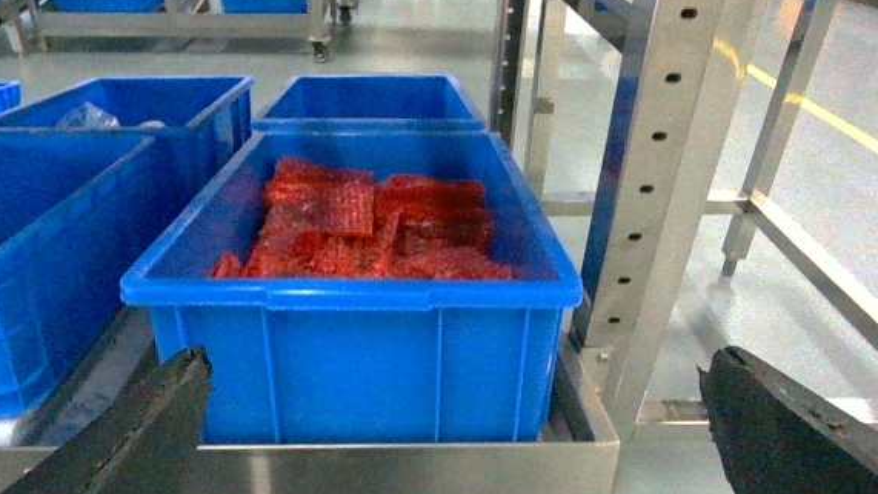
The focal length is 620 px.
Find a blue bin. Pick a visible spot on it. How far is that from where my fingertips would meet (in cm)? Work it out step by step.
Where the fingertips would meet: at (451, 367), depth ≈ 10.1 cm
Blue bin: at (319, 359), depth ≈ 48.5 cm
Forward = object depth - fingertip depth = 48.5 - 10.1 = 38.4 cm
Right of the fingertips ≈ -6.9 cm
Down from the fingertips ≈ 8.0 cm
Total distance = sqrt(forward^2 + right^2 + down^2) = sqrt(38.4^2 + (-6.9)^2 + 8.0^2) = 39.8 cm
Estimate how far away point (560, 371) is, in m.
0.620
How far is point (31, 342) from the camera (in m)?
0.567
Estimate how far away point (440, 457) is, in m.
0.516
